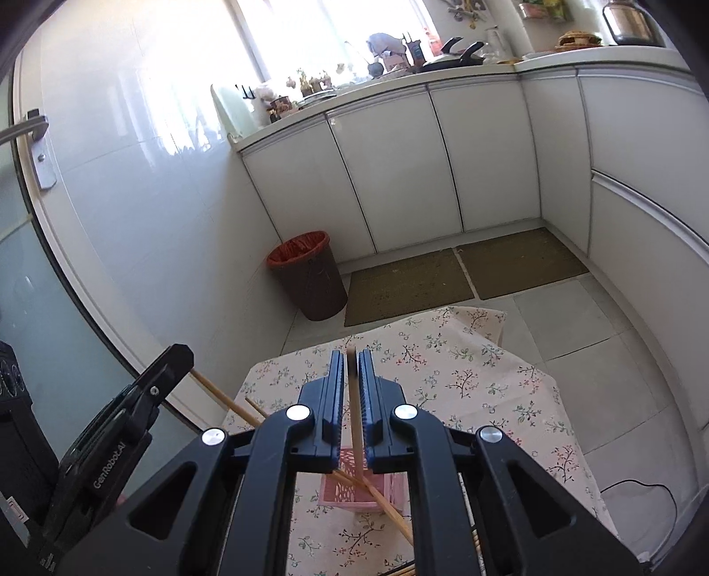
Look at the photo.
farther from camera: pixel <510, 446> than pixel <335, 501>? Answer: nope
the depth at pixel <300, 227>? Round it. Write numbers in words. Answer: one hundred seventeen centimetres
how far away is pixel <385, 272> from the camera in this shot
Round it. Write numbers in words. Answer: one hundred twenty-one centimetres
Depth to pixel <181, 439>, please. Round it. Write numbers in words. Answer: forty centimetres
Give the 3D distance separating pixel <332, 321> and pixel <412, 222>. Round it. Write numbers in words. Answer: fifty-three centimetres
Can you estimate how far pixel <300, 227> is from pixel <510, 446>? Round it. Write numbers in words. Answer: one hundred nineteen centimetres
